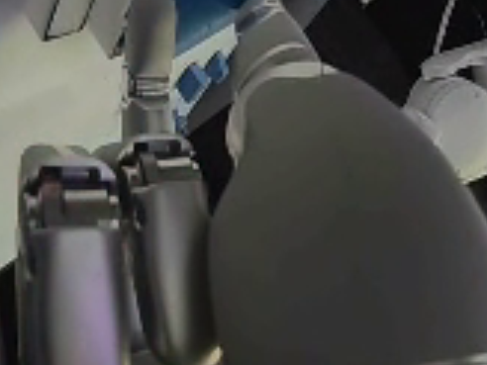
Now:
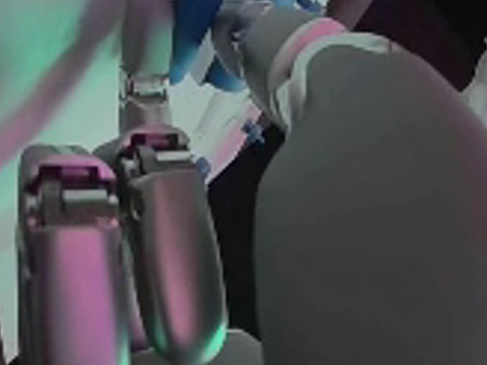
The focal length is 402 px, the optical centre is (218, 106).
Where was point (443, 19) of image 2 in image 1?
[387, 44]
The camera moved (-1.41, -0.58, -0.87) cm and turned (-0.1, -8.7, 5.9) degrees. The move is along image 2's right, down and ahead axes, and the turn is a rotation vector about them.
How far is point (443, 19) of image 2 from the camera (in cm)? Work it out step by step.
Same point in image 1: (387, 44)
Lens distortion: too large to triangulate
Estimated depth ≈ 245.8 cm
